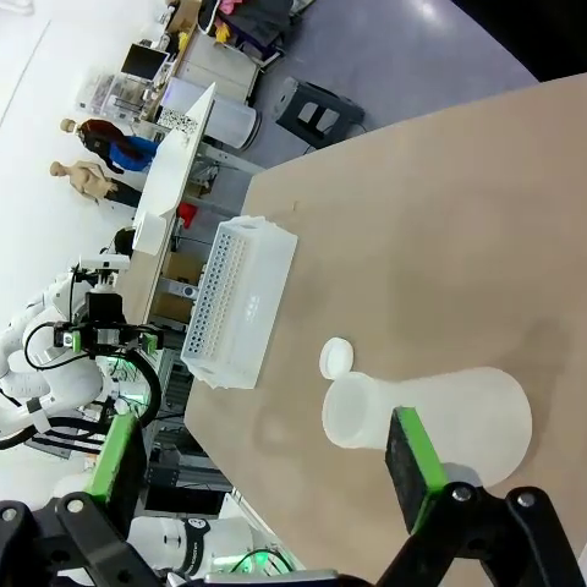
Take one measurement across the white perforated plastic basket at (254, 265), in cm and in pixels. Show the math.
Real span: about 28.3 cm
Edge pixels: (213, 387), (261, 217)
Span in pixels = sqrt((261 - 213)^2 + (387 - 217)^2) = 177 px
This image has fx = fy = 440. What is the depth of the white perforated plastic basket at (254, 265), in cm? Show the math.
Distance from the camera = focal length * real span / span in pixels = 440 * 28.3 / 177 = 70.4 cm
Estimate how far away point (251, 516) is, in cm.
86.1
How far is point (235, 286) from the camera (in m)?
0.887
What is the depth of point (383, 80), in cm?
210.6
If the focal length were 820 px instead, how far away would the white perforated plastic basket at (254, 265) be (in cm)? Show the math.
Distance from the camera = focal length * real span / span in pixels = 820 * 28.3 / 177 = 131.1 cm
